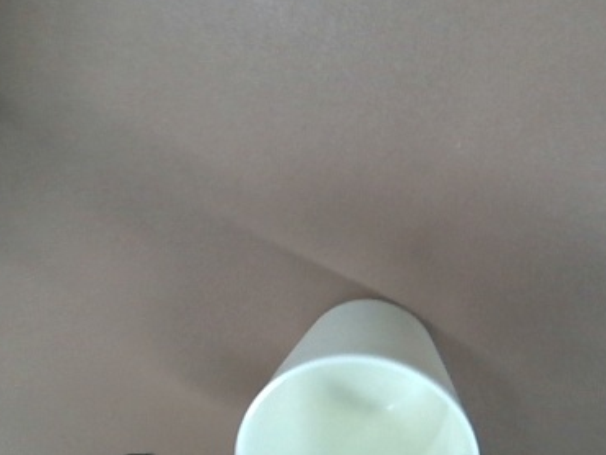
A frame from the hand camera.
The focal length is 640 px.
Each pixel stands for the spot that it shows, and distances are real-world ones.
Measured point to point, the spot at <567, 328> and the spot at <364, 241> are 95 mm apart.
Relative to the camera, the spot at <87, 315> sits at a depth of 286 mm.
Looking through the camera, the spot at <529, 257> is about 259 mm away.
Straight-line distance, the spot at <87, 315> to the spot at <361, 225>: 128 mm.
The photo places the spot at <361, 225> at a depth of 265 mm.
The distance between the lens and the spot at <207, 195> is 269 mm.
